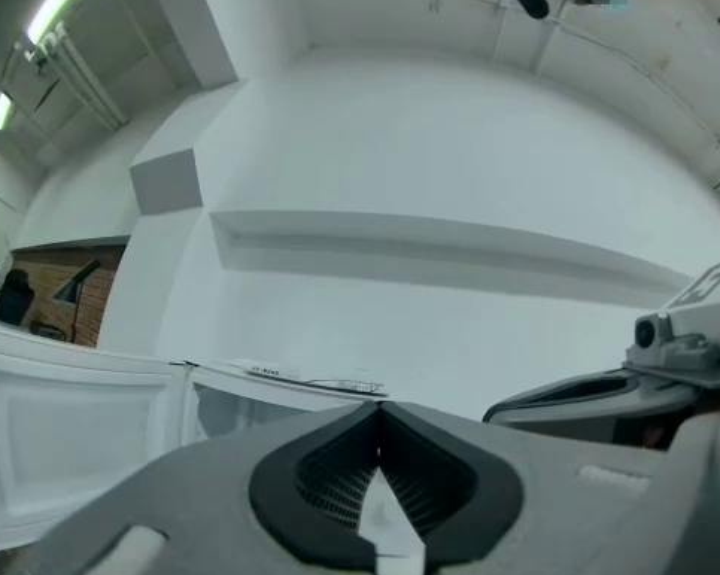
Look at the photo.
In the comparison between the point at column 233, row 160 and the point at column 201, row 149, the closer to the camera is the point at column 201, row 149.
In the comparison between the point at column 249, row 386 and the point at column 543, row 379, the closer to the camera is the point at column 249, row 386.
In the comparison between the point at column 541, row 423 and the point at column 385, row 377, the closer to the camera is the point at column 541, row 423.
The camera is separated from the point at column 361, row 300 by 733 mm.
